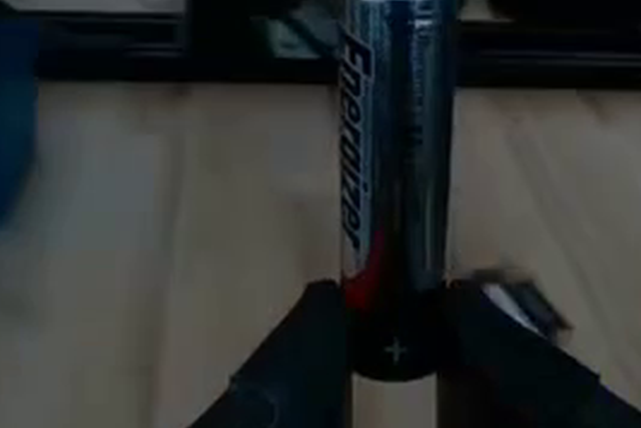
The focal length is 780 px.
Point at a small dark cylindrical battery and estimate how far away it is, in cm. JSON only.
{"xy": [399, 22], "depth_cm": 8.7}
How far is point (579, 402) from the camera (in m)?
0.069
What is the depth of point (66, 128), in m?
0.491
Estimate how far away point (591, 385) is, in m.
0.073
